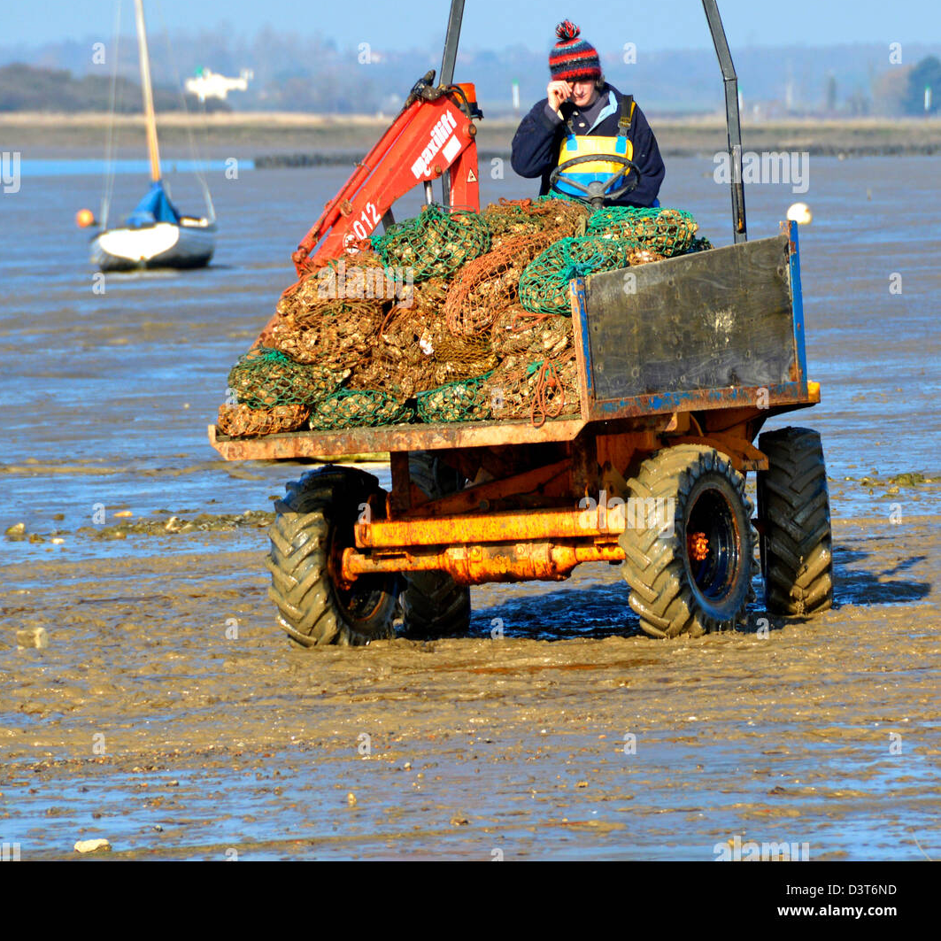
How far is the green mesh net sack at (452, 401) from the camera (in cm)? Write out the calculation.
Edge pixels: (416, 403), (484, 396)
Physical span: about 30.0 cm
Apparent span = sqrt((484 - 416)^2 + (403 - 396)^2) = 68 px
Focal length: about 4280 px
Distance = focal length * physical span / apparent span = 4280 * 30.0 / 68 = 1888.2 cm
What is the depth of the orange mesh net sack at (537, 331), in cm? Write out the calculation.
Edge pixels: (491, 332), (573, 331)
Physical span: about 35.4 cm
Apparent span = sqrt((573 - 491)^2 + (332 - 331)^2) = 82 px
Distance = focal length * physical span / apparent span = 4280 * 35.4 / 82 = 1847.7 cm
